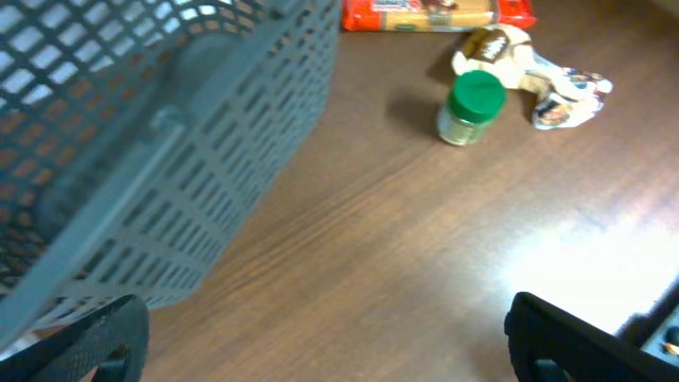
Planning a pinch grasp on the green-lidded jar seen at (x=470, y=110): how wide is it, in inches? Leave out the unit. 2.3
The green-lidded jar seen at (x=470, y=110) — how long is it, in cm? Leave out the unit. 9.8
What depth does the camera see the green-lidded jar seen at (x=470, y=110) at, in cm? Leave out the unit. 41.3
